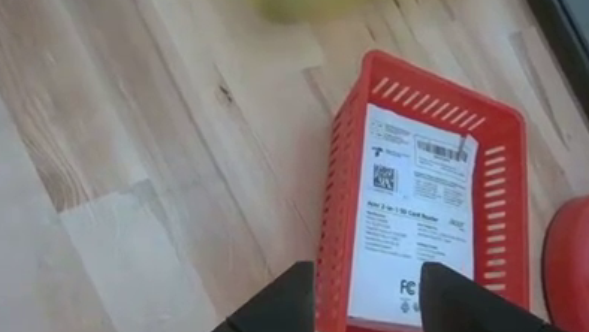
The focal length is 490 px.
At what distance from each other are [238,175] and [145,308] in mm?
81

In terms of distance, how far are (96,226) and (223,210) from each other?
0.060 meters

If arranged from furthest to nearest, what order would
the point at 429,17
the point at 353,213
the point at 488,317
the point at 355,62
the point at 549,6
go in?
the point at 549,6 → the point at 429,17 → the point at 355,62 → the point at 353,213 → the point at 488,317

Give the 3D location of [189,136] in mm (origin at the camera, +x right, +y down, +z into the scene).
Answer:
(-54, -15, 258)

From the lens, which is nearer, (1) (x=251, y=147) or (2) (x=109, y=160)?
(2) (x=109, y=160)

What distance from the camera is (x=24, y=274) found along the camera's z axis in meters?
0.208

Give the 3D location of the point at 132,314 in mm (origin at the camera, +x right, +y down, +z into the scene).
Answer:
(-73, 67, 219)

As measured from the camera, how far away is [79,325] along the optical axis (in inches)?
8.26

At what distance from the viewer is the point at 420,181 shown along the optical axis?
0.872ft

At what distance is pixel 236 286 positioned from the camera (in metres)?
0.242

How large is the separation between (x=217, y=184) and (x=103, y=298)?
0.077m

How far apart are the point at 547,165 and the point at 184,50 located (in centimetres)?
28.3

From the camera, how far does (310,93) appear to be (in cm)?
29.8

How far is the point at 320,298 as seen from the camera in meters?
0.243

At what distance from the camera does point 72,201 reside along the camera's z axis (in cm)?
22.5

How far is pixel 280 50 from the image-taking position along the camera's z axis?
299 millimetres

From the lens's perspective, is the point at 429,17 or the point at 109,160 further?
the point at 429,17

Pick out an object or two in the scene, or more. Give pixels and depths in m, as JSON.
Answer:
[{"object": "red basket", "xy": [501, 225], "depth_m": 0.271}, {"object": "white printed card packet", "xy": [419, 216], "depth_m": 0.258}]
